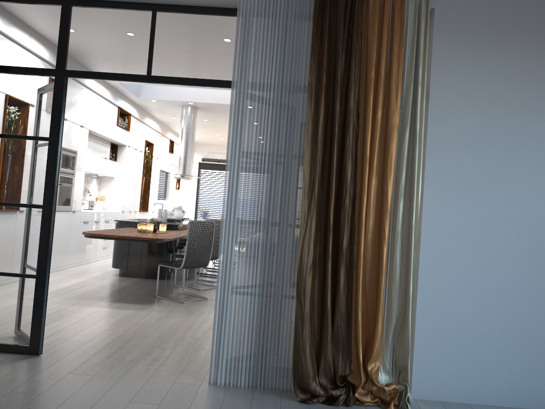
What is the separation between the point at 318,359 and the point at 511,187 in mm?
1755

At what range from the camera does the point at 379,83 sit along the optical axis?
3.21 metres

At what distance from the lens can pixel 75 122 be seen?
772 centimetres

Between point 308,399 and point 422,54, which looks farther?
point 422,54

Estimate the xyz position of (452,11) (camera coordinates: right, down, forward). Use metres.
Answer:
(1.26, -1.27, 3.31)

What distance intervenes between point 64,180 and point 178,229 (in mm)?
1972

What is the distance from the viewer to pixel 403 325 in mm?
3109

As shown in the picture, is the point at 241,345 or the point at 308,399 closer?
the point at 308,399

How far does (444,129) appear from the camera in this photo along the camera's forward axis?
3.27m

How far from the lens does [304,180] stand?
3.09m

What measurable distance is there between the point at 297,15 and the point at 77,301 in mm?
4054

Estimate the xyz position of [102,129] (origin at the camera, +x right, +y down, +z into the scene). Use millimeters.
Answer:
(-3187, -1184, 8871)

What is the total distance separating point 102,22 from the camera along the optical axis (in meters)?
3.60

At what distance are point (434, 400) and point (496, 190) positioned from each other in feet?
4.88

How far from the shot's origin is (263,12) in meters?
3.30

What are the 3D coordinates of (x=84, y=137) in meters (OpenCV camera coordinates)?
(-3.23, -0.94, 8.12)

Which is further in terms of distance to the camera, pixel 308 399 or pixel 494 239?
pixel 494 239

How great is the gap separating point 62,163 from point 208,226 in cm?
255

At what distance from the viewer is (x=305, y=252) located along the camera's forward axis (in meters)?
3.06

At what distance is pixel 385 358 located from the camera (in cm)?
314

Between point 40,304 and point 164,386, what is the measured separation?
1.19 meters
